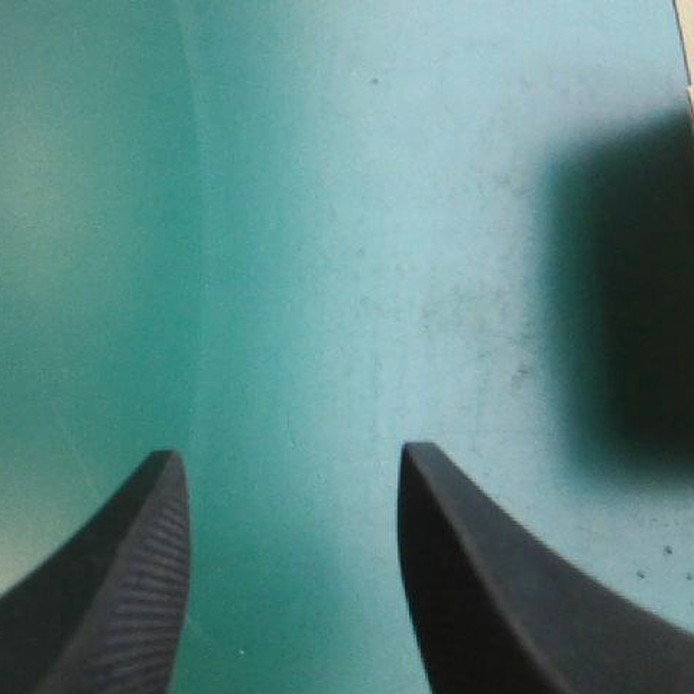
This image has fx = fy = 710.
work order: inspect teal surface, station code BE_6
Input: Relative to my fingertips, how far to the side is the point located at (336, 217)?
Output: 0.8 in right
Input: Along the direction of approach, how far does the point located at (336, 217) lie ahead of the tips?
Output: approximately 7.9 in
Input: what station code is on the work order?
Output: the station code is BE_6.
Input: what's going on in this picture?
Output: two dark gripper fingers are pointing at a mostly bare teal-green surface, with a dark shadowy patch on the right and a bit of tan edge in the top right corner.
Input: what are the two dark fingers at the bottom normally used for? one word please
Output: gripping
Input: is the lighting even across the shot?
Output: no, it's uneven, with a dark shadowy patch on the right and paler areas elsewhere.
